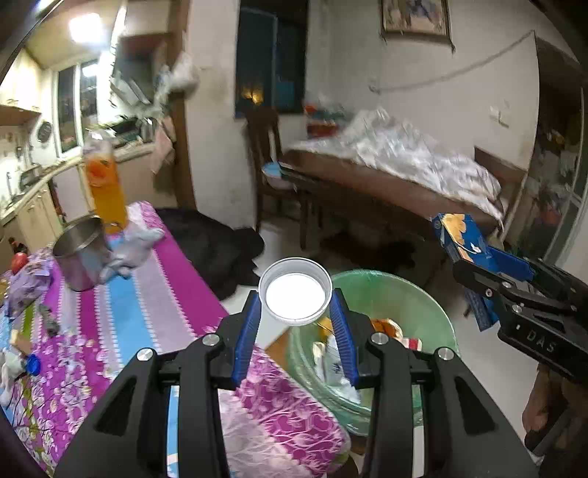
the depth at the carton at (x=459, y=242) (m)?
0.144m
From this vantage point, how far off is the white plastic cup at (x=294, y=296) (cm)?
12.8cm
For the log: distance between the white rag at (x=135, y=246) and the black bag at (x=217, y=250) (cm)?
99.8cm
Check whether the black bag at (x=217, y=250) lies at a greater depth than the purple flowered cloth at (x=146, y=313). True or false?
true
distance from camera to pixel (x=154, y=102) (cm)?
146.8cm
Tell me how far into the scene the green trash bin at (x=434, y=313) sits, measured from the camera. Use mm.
309mm
